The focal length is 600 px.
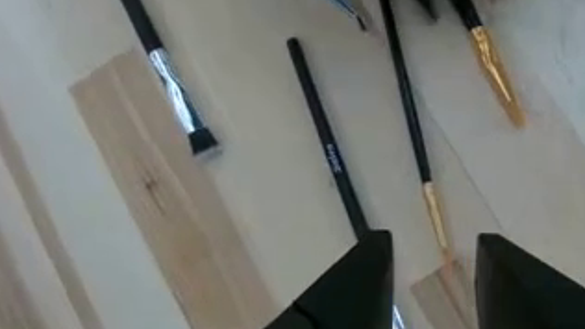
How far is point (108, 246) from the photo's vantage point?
10.93 inches

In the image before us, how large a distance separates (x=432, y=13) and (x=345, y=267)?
0.579 feet

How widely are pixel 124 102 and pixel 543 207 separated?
18.5 centimetres

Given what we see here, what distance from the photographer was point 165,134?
27.3 centimetres

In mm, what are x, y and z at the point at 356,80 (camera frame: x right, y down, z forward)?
(27, -35, 248)

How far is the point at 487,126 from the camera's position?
0.23 meters

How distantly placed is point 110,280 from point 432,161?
14.9 centimetres

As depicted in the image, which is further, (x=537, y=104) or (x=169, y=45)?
(x=169, y=45)

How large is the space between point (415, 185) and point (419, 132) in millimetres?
22

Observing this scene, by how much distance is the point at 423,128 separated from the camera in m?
0.24

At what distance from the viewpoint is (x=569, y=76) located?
22.2cm

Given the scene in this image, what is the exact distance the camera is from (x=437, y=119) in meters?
0.24

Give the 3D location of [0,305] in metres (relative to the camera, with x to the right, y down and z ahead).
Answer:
(-0.129, 0.063, 0.292)

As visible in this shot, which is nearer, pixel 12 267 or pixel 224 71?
pixel 224 71

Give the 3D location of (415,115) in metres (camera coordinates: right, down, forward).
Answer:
(0.050, -0.020, 0.238)

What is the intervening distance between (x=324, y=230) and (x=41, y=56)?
0.511 ft

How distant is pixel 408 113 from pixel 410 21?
1.53 inches

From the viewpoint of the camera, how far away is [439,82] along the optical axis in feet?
0.78

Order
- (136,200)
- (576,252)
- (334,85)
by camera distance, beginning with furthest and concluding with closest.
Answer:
(136,200) → (334,85) → (576,252)

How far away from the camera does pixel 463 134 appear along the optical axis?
233 mm

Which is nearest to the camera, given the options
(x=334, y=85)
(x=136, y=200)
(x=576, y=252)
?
(x=576, y=252)

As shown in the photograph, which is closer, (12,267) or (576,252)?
(576,252)

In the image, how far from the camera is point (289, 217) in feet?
0.83
